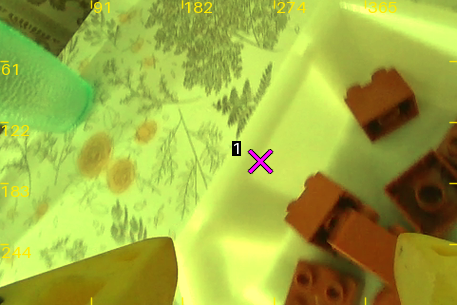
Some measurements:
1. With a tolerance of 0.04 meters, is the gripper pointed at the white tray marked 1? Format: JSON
{"estimate": true}
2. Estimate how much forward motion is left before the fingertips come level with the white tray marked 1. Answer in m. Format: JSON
{"estimate_m": 0.071}
